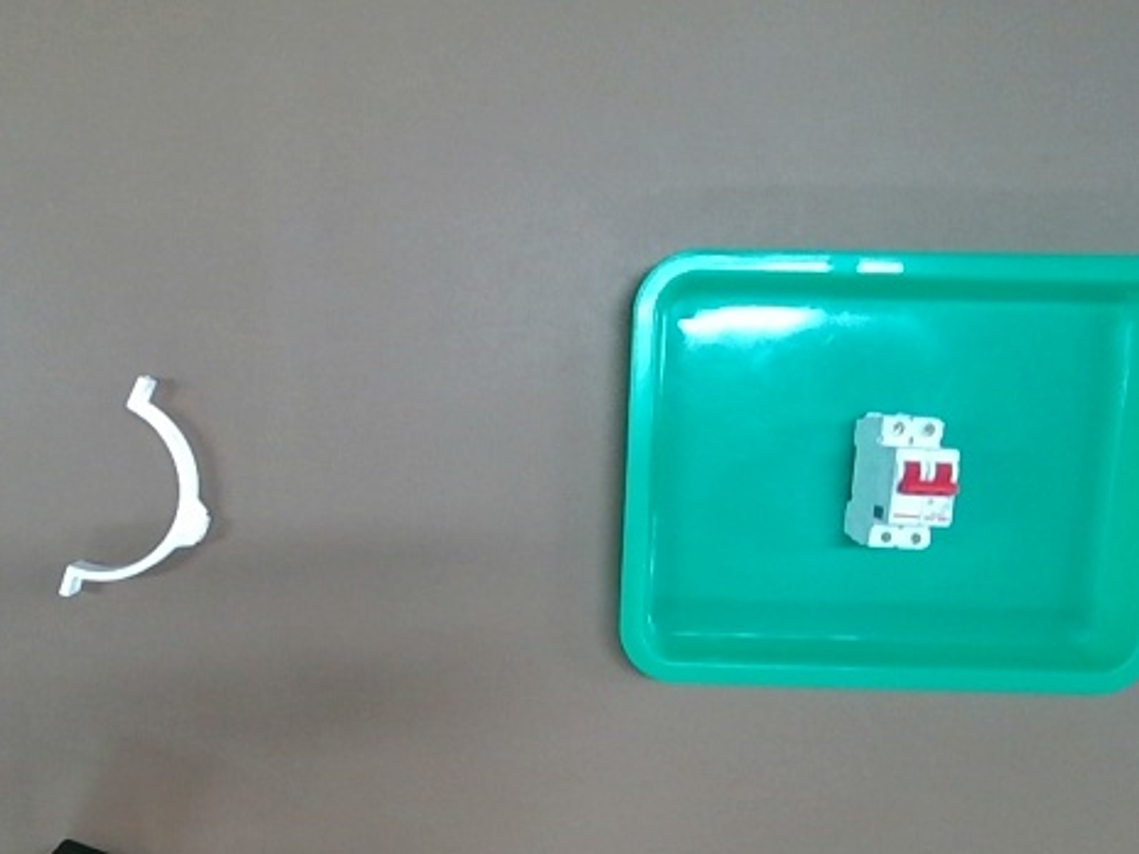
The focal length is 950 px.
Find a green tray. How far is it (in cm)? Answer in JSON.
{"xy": [1056, 361], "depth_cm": 57.8}
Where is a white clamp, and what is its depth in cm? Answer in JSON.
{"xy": [187, 531], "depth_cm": 60.7}
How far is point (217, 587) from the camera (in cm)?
63.0
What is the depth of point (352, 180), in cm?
58.3
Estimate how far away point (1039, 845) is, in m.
0.63
